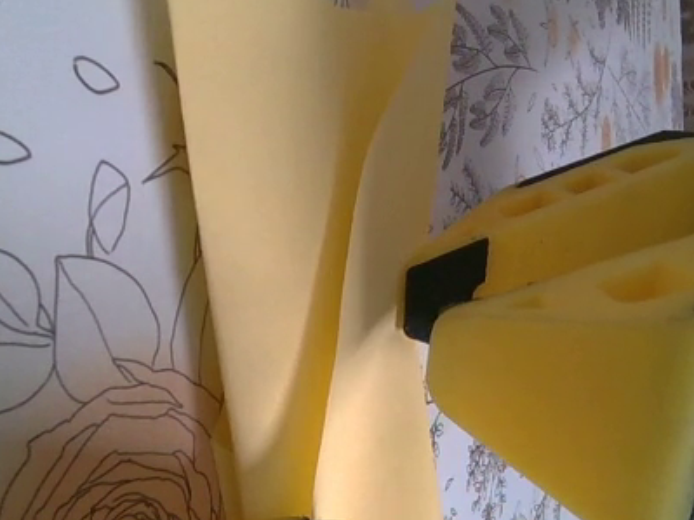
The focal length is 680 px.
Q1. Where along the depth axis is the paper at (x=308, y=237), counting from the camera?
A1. about 10.6 cm

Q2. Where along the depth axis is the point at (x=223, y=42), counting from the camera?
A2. about 9.1 cm

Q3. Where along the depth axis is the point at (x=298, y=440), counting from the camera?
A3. about 10.2 cm

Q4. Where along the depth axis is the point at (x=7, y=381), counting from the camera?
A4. about 6.5 cm

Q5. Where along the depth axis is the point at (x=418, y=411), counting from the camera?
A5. about 13.7 cm

